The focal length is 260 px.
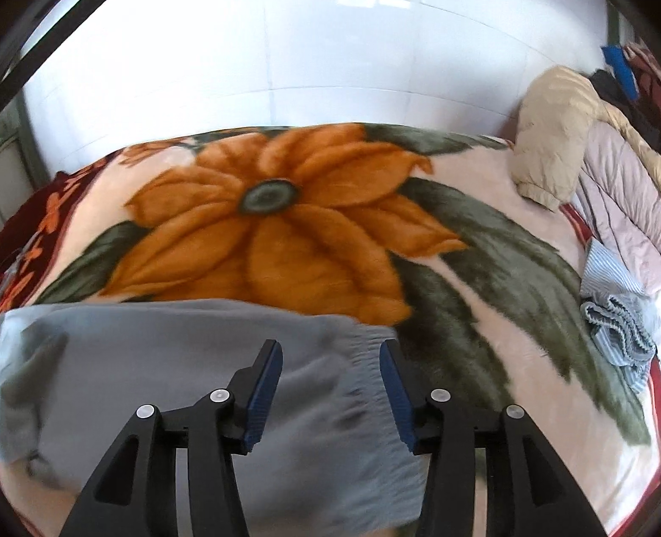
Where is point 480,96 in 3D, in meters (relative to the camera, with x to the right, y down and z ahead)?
(0.391, -0.457, 0.492)

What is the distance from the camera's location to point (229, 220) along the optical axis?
1.017ft

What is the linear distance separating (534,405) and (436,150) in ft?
1.30

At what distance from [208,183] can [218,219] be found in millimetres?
90

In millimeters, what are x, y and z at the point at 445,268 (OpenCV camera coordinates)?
(111, -1, 235)

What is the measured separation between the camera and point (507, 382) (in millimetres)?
148

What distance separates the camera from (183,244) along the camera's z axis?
28.7 cm

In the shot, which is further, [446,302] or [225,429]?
[446,302]

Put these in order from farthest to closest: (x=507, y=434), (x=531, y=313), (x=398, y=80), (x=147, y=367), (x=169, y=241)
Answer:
1. (x=398, y=80)
2. (x=169, y=241)
3. (x=531, y=313)
4. (x=147, y=367)
5. (x=507, y=434)

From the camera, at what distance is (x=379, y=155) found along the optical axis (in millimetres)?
373

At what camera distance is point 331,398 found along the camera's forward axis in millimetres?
132

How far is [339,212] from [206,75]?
19.30 inches

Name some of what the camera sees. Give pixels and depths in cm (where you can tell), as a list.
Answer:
- striped blue cloth (616, 316)
- white tiled wall (332, 70): 46.1 cm
- pants (154, 358): 15.2 cm
- gathered elastic waistband (366, 376): 13.6 cm

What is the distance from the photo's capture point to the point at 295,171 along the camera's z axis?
14.11 inches

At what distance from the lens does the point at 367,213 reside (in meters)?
0.31

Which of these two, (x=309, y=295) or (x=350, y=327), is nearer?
(x=350, y=327)

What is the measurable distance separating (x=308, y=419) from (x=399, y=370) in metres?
0.07

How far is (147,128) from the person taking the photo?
1.590ft
